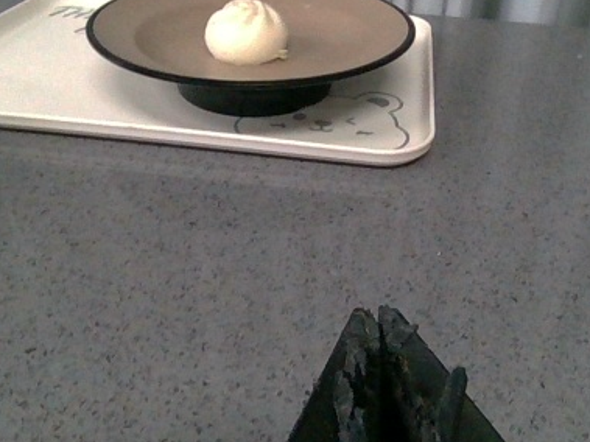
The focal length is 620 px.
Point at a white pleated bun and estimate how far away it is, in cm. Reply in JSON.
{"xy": [246, 33], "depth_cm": 41.8}
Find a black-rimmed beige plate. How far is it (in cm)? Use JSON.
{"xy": [341, 30], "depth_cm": 48.0}
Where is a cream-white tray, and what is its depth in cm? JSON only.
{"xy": [16, 77], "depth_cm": 46.5}
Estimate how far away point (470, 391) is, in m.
0.230
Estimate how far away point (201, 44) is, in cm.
45.8
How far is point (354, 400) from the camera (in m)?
0.075
